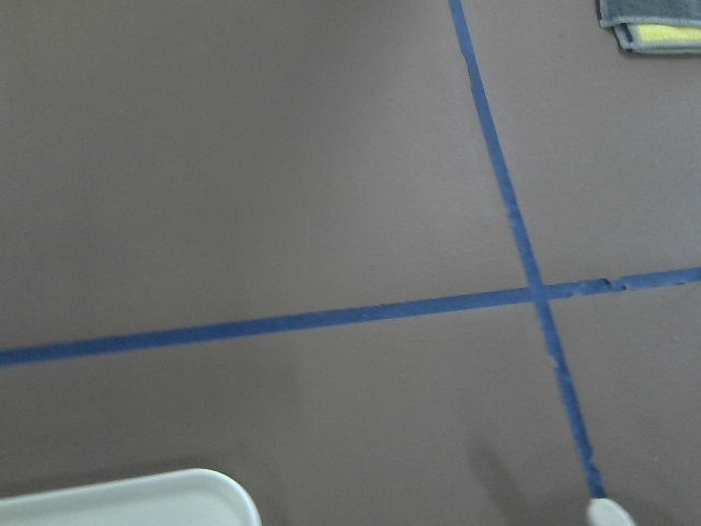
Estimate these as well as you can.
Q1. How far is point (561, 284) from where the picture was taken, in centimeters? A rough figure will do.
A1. 33 cm

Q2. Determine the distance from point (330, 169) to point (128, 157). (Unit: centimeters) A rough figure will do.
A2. 14 cm

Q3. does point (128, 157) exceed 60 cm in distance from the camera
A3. No

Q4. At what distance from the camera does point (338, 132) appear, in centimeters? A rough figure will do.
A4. 36 cm

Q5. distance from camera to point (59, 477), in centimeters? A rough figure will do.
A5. 28 cm

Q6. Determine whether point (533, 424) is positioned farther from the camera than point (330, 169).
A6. No

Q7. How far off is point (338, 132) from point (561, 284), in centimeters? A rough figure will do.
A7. 18 cm

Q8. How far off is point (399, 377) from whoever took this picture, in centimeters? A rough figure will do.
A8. 31 cm

